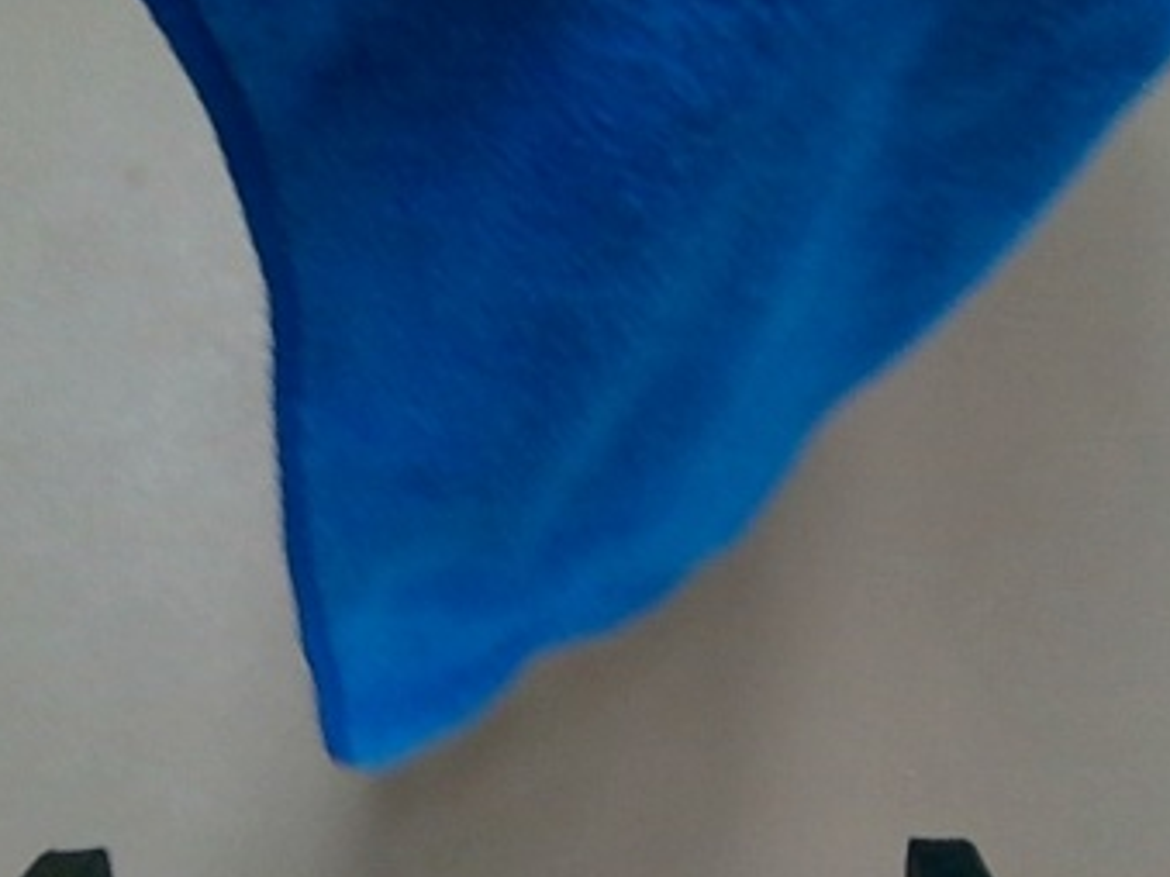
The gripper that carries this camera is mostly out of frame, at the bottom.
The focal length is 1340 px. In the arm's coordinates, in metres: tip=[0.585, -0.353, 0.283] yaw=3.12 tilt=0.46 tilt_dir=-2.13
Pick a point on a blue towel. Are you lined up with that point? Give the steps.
Blue towel: pixel (647, 39)
Going straight down, the gripper lands at: (354, 820)
Error right in the picture ≈ 0.005 m
Error up in the picture ≈ 0.087 m
Picture right, in the arm's axes = (cos(yaw), sin(yaw)) = (cos(3.12), sin(3.12)) = (-1.000, 0.022)
Picture up, in the arm's axes = (-sin(yaw), cos(yaw)) = (-0.022, -1.000)
Move = error right × picture right + error up × picture up = 0.005 × (-1.000, 0.022) + 0.087 × (-0.022, -1.000) = (-0.007, -0.087) m
New position = tip + move = (0.585, -0.353) + (-0.007, -0.087) = (0.578, -0.440) m
Distance to move = √((-0.007)² + (-0.087)²) = 0.087 m
Lined up (within 0.02 m)? 0.087 ≥ 0.02, so no
